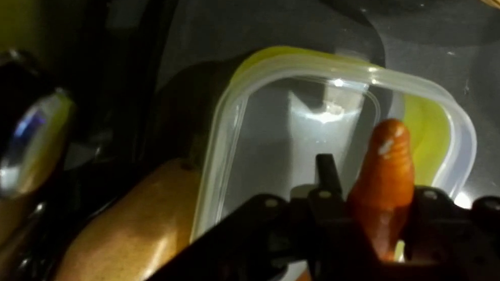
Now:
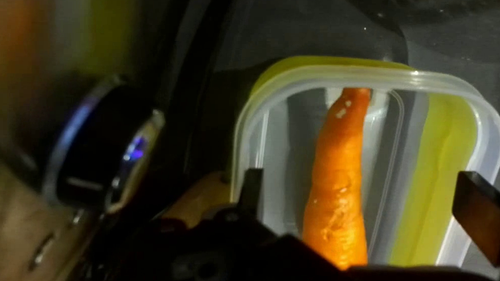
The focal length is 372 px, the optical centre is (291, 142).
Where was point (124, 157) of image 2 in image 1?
[14, 136]
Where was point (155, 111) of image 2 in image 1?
[59, 88]
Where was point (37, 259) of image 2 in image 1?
out of view
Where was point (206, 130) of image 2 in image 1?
[157, 120]
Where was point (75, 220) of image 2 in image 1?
out of view
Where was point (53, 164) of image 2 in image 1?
out of view
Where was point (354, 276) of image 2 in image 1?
on the gripper
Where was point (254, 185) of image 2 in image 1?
on the gripper
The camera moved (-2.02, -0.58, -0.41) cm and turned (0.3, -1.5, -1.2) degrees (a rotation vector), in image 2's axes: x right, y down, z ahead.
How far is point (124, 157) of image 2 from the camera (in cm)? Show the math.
Match in image 1: (14, 136)
Lens distortion: small
With the camera's turn undone = (14, 136) rotated by (-0.3, 1.5, 1.2) degrees = (29, 132)
Shift in x = 29 - 124 = -95 px
Pixels from centre = 29 - 291 = -262 px
Depth = (focal length * move right - pixels from centre * move ahead) / shift = (372 * (-2.02) - (-262) * (-0.41)) / (-95) = (-751.44 - 107.42) / (-95) = -858.86 / (-95) = 9.0 cm
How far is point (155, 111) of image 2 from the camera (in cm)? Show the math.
Match in image 1: (59, 88)
Lens distortion: small
With the camera's turn undone = (59, 88) rotated by (-0.3, 1.5, 1.2) degrees = (74, 86)
Shift in x = 74 - 155 = -81 px
Pixels from centre = 74 - 291 = -217 px
Depth = (focal length * move right - pixels from centre * move ahead) / shift = (372 * (-2.02) - (-217) * (-0.41)) / (-81) = (-751.44 - 88.97) / (-81) = -840.41 / (-81) = 10.4 cm
